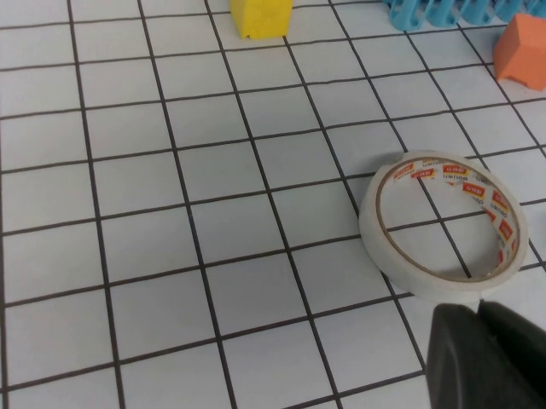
The tape roll at (446,168) and the yellow cube at (260,19): which of them is farther from the lens? Tell me briefly.
The yellow cube, it's more distant.
Please work out how wide the tape roll at (446,168) is. (Unit: m) Tell me briefly.
It's about 0.094m across.
